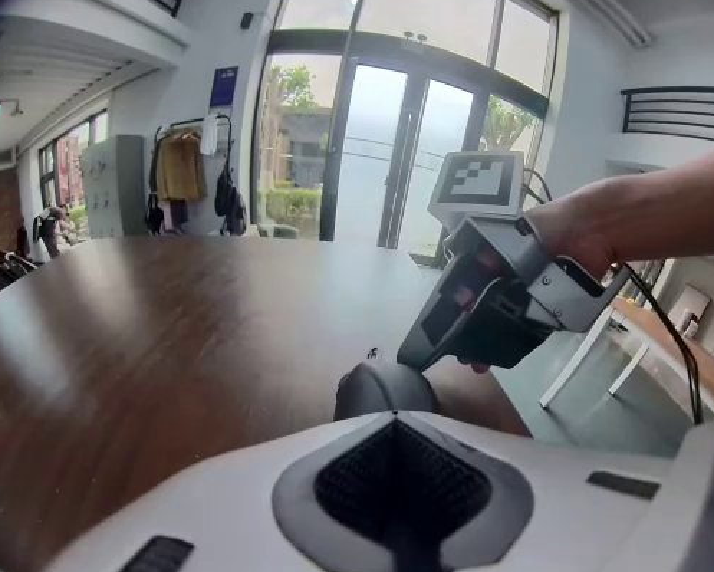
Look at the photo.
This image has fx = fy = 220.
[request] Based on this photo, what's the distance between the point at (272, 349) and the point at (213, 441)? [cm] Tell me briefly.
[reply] A string stretched from the point at (272, 349) to the point at (213, 441) would measure 10.8 cm.
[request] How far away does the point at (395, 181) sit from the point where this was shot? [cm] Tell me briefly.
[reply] The distance from the camera to the point at (395, 181) is 247.1 cm.
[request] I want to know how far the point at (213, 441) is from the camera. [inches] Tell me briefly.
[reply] The depth of the point at (213, 441) is 4.9 in.
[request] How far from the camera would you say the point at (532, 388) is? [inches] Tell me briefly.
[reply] Relative to the camera, the point at (532, 388) sits at a depth of 44.4 in.
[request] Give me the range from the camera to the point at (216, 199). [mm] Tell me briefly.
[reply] The z-distance from the camera to the point at (216, 199) is 1983 mm.
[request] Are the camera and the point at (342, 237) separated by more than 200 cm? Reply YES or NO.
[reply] YES.
